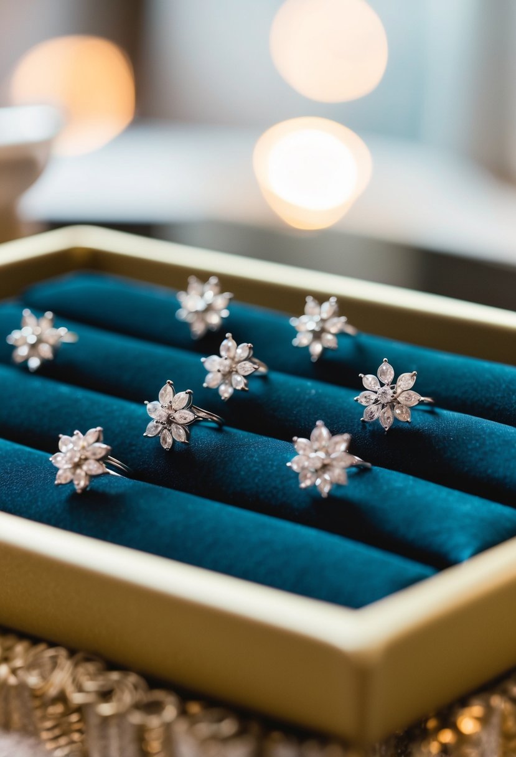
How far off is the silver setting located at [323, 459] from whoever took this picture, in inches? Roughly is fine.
Around 12 in
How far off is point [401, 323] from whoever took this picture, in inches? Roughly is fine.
Around 14 in
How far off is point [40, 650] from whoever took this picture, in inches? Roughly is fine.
Around 11 in
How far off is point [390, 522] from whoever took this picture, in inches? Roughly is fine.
Around 12 in
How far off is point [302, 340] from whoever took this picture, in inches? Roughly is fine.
Around 14 in
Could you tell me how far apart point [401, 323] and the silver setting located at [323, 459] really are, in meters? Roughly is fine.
Around 0.06 m
